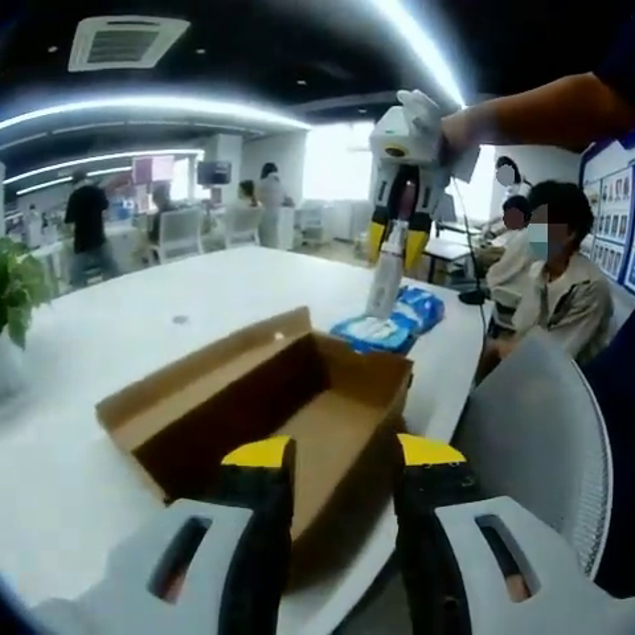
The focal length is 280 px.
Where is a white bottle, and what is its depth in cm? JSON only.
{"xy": [389, 267], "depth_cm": 31.9}
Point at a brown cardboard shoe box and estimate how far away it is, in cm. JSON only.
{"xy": [277, 377], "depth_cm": 34.3}
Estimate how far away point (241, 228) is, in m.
3.068
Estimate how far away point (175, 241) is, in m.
2.300
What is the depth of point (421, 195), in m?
0.294
